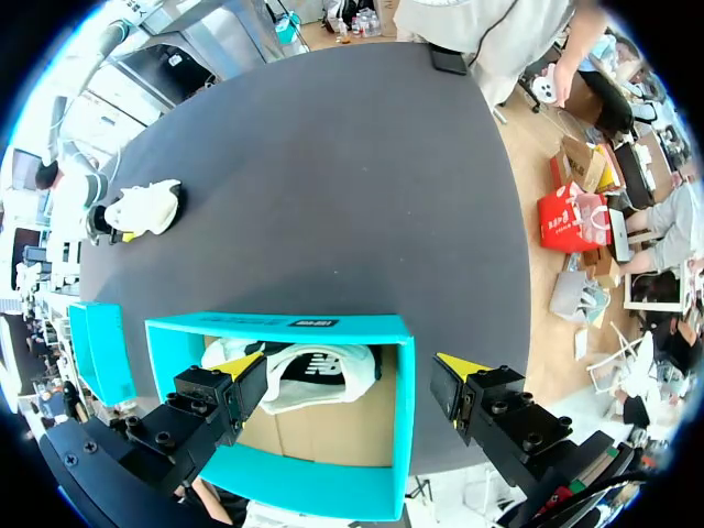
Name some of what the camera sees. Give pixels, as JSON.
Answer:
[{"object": "shoe", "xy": [144, 208]}]

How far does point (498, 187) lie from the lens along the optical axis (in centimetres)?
32.3

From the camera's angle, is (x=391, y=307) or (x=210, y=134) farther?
(x=210, y=134)

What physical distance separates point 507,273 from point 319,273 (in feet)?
0.99

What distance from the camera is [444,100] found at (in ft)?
1.13

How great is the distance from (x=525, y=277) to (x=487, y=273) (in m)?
0.08

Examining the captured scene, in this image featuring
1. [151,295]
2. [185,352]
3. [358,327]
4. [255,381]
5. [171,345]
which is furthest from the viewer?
[151,295]

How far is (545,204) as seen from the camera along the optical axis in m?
0.91

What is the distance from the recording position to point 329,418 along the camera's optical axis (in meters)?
0.33

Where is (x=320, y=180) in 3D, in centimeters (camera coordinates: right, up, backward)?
(-4.9, 14.6, -36.4)

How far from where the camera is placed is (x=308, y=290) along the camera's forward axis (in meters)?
0.35

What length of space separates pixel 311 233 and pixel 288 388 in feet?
0.76

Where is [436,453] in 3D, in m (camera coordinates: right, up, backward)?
(0.157, -0.336, -0.303)

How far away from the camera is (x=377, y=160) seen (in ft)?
1.16

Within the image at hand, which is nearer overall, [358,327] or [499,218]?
[358,327]

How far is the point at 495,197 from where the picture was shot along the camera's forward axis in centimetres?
32.3

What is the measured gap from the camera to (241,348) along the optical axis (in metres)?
0.29
